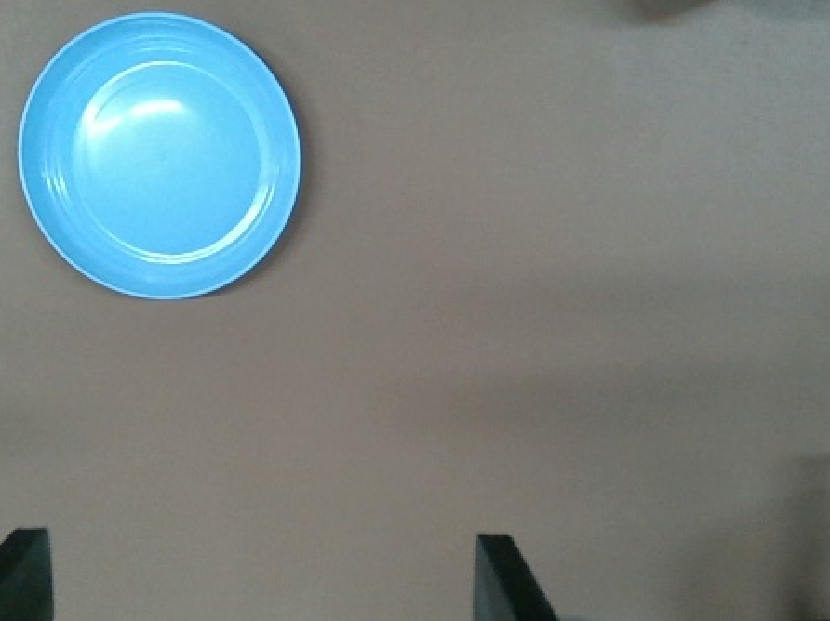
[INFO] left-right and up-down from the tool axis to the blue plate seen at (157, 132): Left: 10 centimeters, up: 13 centimeters
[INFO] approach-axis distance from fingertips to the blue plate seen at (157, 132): 38 centimeters
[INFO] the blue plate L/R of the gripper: Left
